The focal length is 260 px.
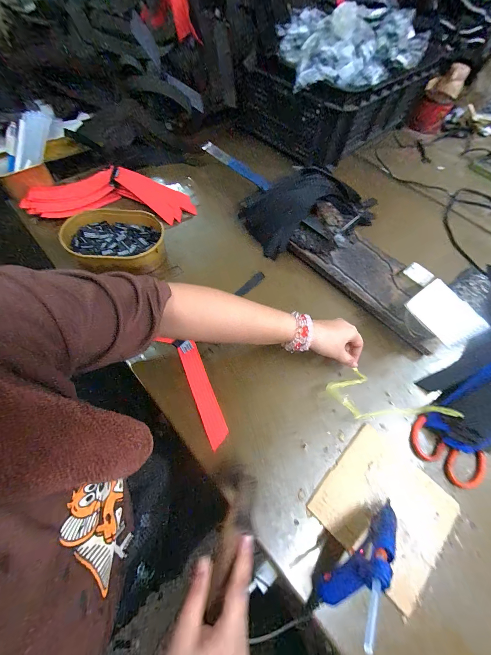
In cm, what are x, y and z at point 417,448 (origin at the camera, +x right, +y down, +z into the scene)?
(26.6, 18.7, 40.9)

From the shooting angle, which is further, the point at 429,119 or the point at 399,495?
the point at 429,119

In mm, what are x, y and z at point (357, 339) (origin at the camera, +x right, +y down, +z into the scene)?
(177, 19, 418)

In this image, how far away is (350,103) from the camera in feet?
1.973

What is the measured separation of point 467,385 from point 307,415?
0.869 ft

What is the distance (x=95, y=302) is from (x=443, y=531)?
1.737 feet

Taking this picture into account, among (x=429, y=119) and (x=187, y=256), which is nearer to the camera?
(x=187, y=256)

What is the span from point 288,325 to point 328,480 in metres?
0.234

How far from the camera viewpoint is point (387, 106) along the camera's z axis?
0.713 m

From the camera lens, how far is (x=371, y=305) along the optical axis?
515mm

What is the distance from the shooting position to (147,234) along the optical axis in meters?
0.555

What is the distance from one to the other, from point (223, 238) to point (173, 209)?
14.3 cm

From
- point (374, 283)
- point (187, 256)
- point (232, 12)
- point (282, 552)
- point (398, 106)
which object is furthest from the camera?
point (398, 106)

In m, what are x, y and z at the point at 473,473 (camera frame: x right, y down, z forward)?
(0.343, 0.220, 0.398)

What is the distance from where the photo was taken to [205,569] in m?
0.273

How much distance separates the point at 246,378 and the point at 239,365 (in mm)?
25

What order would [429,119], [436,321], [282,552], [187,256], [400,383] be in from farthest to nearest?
1. [429,119]
2. [187,256]
3. [400,383]
4. [436,321]
5. [282,552]

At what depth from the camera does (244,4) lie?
654 mm

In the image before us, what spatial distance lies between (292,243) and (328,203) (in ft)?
0.348

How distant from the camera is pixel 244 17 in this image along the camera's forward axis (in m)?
0.670

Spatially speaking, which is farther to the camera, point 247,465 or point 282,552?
point 247,465

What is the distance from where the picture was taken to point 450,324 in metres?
0.408

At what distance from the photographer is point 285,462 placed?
398 mm
